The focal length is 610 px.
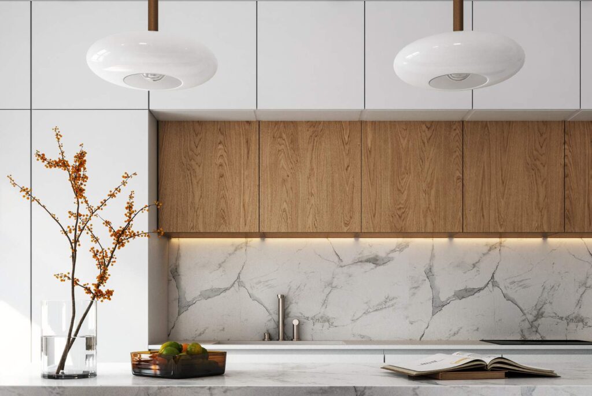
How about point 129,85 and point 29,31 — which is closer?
point 129,85

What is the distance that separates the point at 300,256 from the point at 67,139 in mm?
1507

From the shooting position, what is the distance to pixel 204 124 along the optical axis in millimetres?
3506

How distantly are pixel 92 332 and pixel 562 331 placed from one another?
2.95 metres

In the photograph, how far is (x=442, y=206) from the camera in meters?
3.45

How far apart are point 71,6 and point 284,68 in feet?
3.93

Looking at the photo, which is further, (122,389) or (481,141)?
(481,141)

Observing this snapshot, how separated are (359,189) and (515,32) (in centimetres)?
120

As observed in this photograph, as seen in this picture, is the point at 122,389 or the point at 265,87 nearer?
the point at 122,389

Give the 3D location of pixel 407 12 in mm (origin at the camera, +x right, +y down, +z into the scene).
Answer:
(609, -1012, 3330)

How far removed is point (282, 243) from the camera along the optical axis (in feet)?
12.4

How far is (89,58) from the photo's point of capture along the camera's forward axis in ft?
5.36

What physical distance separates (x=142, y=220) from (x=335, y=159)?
112 cm

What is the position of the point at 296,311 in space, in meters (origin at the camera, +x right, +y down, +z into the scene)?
(0.00, 0.69, 3.74)

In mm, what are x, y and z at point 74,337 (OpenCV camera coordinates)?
(-640, 405, 1766)

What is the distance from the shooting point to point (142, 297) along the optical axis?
322cm

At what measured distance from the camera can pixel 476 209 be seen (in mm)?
3443

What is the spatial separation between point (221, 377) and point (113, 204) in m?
1.72

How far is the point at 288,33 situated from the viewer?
333cm

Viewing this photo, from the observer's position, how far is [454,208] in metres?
3.45

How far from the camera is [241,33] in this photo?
3.34 meters
